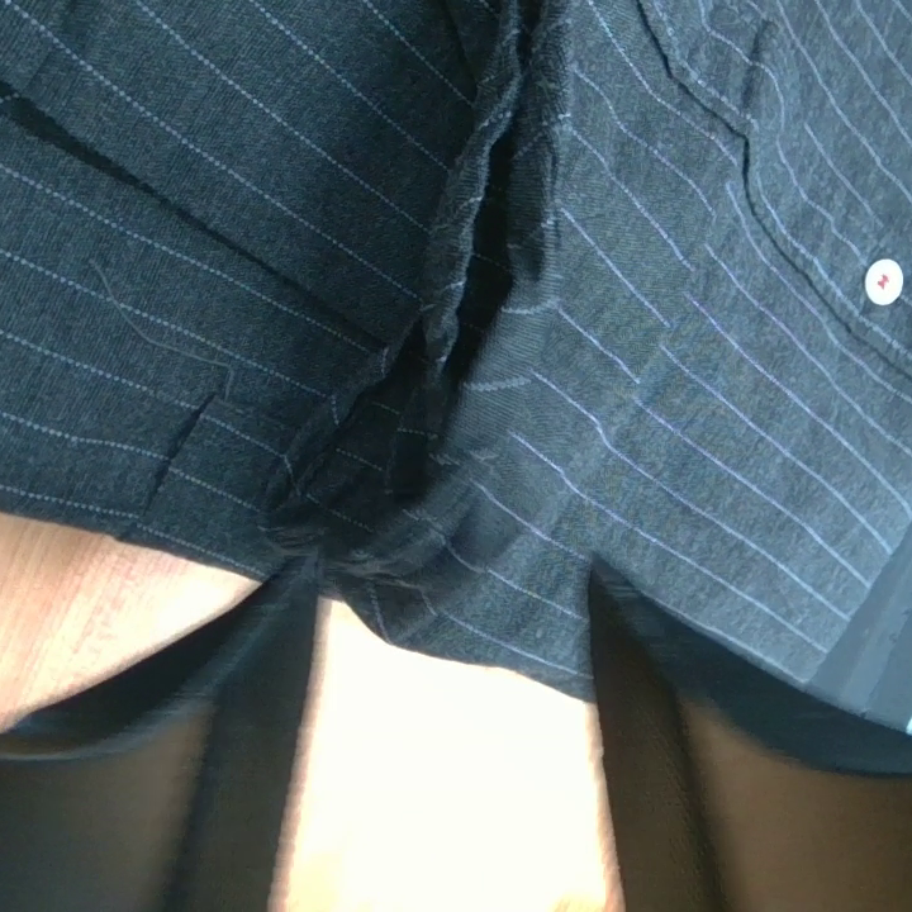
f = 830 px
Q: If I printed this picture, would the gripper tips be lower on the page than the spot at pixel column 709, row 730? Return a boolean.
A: false
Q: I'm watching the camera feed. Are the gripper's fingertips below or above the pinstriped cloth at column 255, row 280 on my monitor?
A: below
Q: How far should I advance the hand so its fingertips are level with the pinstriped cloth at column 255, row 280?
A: 37 millimetres
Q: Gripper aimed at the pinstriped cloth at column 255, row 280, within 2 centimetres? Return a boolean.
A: false
